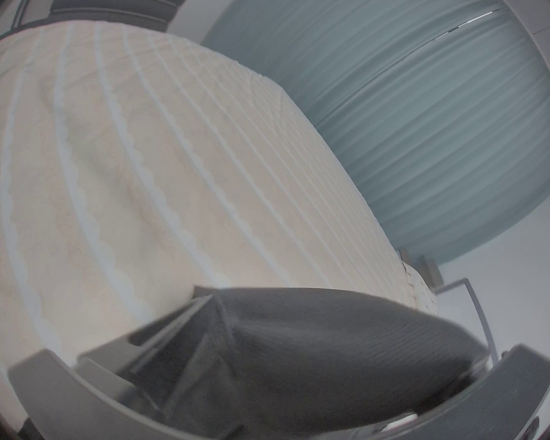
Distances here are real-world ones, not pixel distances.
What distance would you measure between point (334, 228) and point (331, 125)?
1109mm

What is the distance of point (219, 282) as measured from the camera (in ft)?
0.546

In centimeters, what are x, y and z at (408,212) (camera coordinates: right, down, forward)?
(110.8, -5.8, 118.6)

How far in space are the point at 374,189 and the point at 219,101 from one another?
4.299 ft

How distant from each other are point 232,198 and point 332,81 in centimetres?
138.1

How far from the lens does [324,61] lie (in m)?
0.976

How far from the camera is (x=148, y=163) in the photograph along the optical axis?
0.164 m

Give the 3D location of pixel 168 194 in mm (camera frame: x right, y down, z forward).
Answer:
(-117, -27, 169)

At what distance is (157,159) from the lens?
0.174 metres

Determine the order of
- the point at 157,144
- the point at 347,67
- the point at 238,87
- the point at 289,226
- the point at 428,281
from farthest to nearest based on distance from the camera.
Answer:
the point at 428,281 > the point at 347,67 > the point at 238,87 > the point at 289,226 > the point at 157,144

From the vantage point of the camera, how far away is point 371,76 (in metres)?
0.888

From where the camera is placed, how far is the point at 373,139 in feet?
3.604

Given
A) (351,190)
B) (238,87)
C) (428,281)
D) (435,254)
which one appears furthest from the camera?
(435,254)

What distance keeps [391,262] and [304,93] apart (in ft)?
4.468

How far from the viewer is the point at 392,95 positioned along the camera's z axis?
891 millimetres

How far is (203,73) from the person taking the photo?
1.123ft

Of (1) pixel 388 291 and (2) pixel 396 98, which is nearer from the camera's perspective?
(1) pixel 388 291

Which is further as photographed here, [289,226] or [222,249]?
[289,226]

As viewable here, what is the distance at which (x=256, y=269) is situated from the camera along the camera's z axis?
207mm

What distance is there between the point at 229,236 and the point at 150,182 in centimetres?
10.9

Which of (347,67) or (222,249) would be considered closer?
(222,249)

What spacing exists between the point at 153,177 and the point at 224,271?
12.9 centimetres

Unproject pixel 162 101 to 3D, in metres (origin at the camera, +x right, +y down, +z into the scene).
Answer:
(-0.184, -0.190, 0.211)
